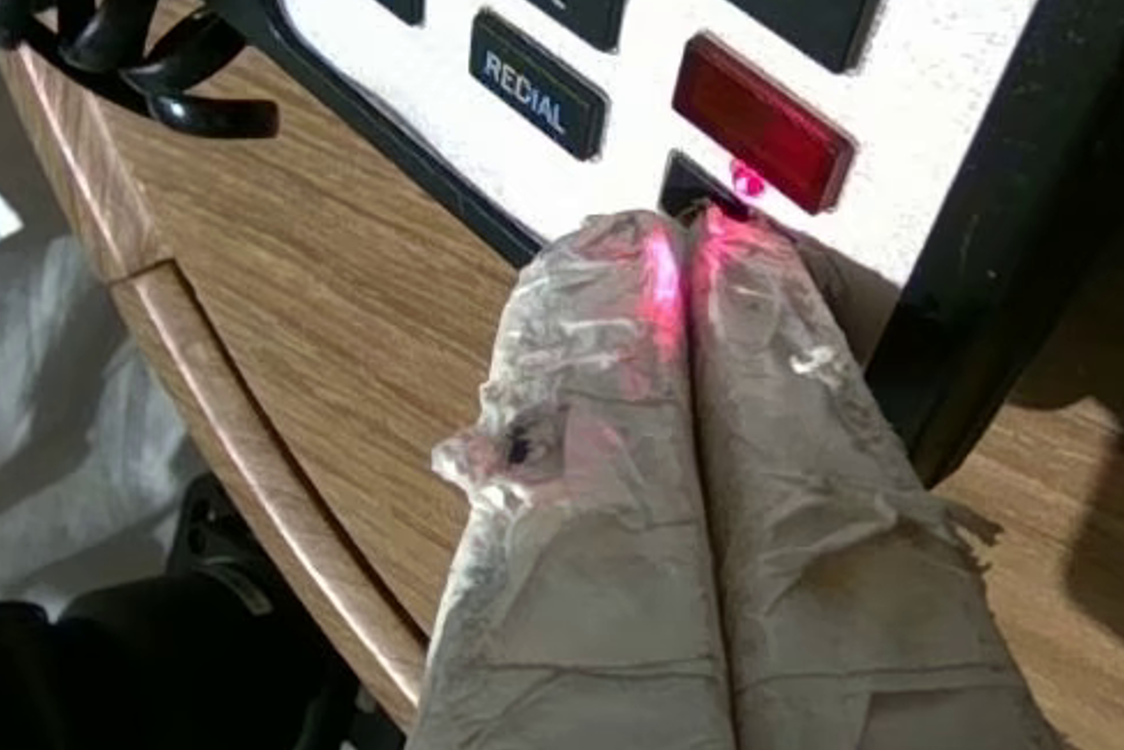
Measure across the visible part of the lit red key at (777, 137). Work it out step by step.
Real size ≈ 1.4 cm
Edge pixels: (682, 68), (840, 184)
Size in the image = √((840 − 682)² + (184 − 68)²) = 196 px
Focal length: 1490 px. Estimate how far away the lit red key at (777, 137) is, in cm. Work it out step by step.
Distance from the camera = focal length × real size ÷ size in the image = 1490 × 1.4 ÷ 196 = 10.6 cm
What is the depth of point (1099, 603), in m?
0.148
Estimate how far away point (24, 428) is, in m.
0.689
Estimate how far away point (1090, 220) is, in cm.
9.7
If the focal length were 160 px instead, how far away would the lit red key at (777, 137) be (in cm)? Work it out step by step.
Distance from the camera = focal length × real size ÷ size in the image = 160 × 1.4 ÷ 196 = 1.1 cm
